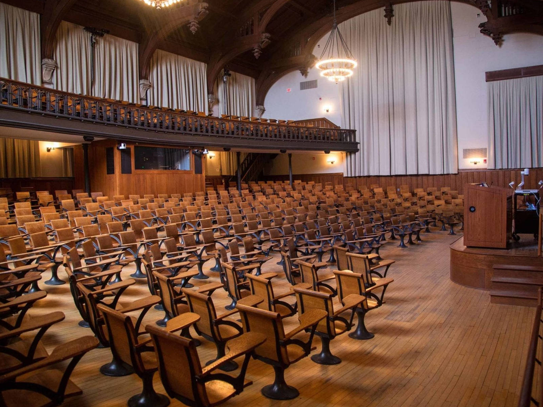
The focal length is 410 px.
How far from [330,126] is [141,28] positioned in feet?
31.2

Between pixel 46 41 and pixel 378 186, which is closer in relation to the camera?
pixel 46 41

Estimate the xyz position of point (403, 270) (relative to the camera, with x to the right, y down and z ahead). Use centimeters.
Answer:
(234, 119, 708)

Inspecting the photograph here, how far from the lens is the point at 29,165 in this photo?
15267mm

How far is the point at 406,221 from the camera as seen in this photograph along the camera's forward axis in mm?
9679

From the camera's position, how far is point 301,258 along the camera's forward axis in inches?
239

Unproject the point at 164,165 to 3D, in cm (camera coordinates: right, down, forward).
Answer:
(-379, -135, 1458)

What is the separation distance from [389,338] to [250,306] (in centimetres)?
162

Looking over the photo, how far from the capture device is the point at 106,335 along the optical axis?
3483 millimetres

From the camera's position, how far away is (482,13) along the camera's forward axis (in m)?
16.3

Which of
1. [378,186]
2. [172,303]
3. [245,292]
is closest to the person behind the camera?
[172,303]

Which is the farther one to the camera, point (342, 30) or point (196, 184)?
point (342, 30)

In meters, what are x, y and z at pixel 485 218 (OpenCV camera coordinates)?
(3.28, 0.24, 6.07)

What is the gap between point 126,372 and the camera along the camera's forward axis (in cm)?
338

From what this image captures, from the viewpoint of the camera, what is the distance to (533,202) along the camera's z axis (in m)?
8.24

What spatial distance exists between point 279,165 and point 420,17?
32.8ft

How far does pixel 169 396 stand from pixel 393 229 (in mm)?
8506

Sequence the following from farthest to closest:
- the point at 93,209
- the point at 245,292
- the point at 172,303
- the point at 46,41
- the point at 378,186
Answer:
the point at 378,186, the point at 46,41, the point at 93,209, the point at 245,292, the point at 172,303

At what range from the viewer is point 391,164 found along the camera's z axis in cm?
1930

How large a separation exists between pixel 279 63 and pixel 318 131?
5.49 metres

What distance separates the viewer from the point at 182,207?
35.1 ft

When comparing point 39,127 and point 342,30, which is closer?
point 39,127

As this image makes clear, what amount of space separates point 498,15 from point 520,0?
977 millimetres
